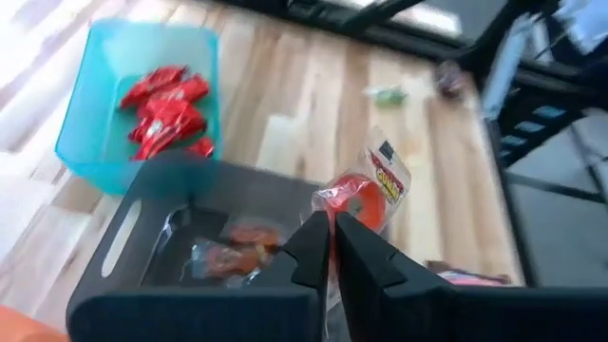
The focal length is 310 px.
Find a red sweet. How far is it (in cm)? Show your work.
Location: (167, 75)
Edges: (121, 102), (182, 66)
Size in pixels = √((182 - 121)² + (102 - 66)²) = 71 px
Real size ≈ 8.1 cm
Depth = focal length · real size / size in pixels = 310 · 8.1 / 71 = 35.4 cm
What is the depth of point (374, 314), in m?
0.06
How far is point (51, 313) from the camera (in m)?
0.24
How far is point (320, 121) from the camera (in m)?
0.40
